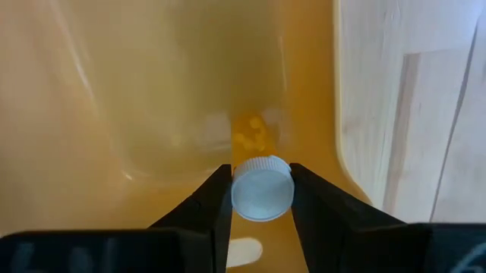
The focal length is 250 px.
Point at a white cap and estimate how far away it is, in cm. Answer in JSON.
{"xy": [262, 188], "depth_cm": 9.6}
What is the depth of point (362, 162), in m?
0.18
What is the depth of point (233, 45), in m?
0.14
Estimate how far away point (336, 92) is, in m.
0.15
